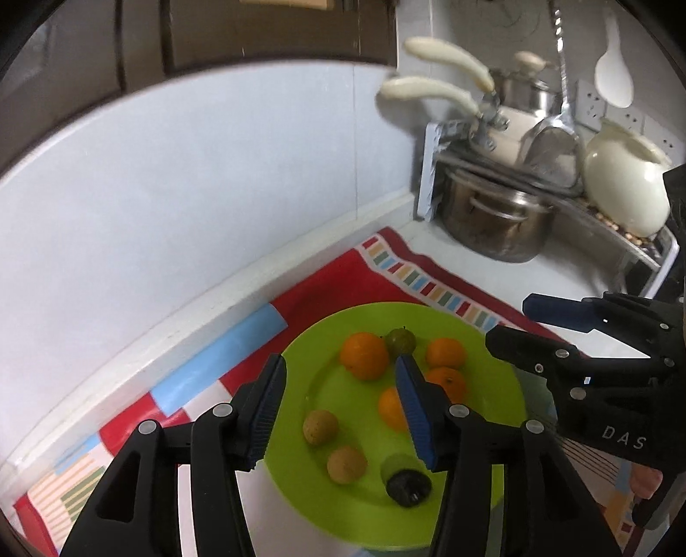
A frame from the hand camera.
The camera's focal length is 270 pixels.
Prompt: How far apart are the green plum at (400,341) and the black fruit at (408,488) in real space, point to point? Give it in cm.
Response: ~12.2 centimetres

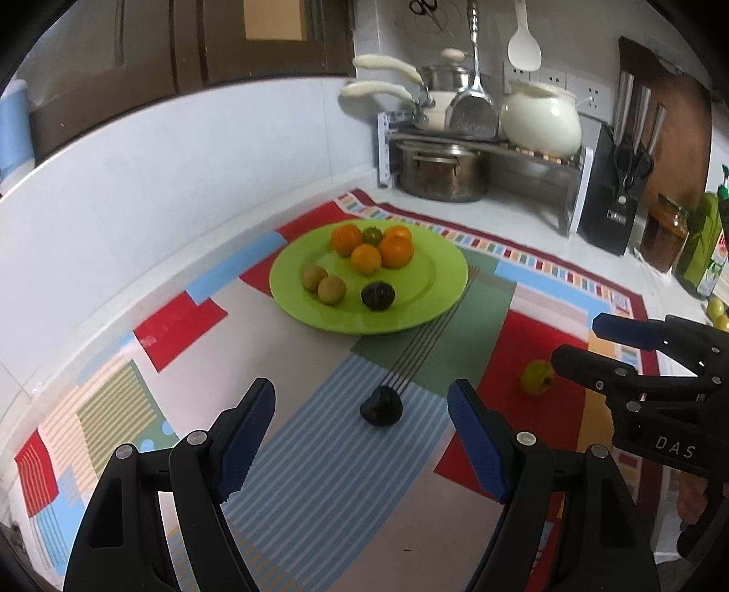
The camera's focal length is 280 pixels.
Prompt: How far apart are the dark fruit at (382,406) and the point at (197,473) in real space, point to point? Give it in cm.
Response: ~13.6 centimetres

